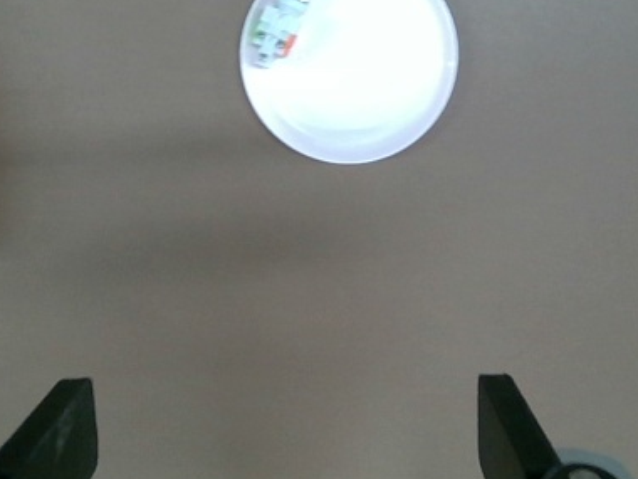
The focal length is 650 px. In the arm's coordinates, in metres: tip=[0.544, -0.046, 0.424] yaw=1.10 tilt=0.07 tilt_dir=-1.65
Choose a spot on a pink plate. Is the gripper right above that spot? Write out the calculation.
Pink plate: pixel (360, 83)
Spot straight below the gripper: (345, 152)
Offset right in the picture ~ 0.013 m
Offset up in the picture ~ 0.060 m
Picture right, in the arm's axes = (cos(yaw), sin(yaw)) = (cos(1.10), sin(1.10)) = (0.454, 0.891)
Picture up, in the arm's axes = (-sin(yaw), cos(yaw)) = (-0.891, 0.454)
Move = offset right * picture right + offset up * picture up = 0.013 * (0.454, 0.891) + 0.060 * (-0.891, 0.454) = (-0.048, 0.039) m
Goal = tip + move = (0.544, -0.046) + (-0.048, 0.039) = (0.496, -0.007) m
Length of the move = sqrt((-0.048)**2 + 0.039**2) = 0.062 m
Lined up (within 0.02 m)? 0.062 >= 0.02, so no
